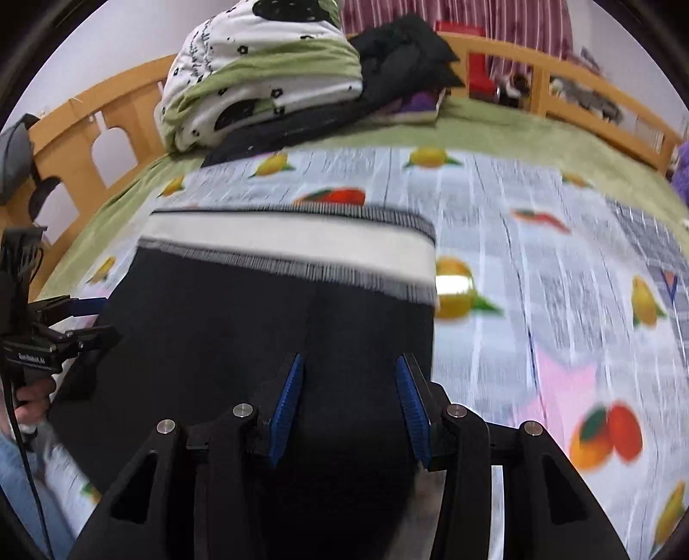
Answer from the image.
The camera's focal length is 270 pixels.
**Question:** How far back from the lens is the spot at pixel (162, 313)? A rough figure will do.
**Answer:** 15 centimetres.

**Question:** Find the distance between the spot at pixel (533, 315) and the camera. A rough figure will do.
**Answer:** 17 centimetres.

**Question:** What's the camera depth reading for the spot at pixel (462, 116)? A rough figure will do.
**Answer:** 51 centimetres.

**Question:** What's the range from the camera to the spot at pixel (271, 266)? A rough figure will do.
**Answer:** 14 centimetres.

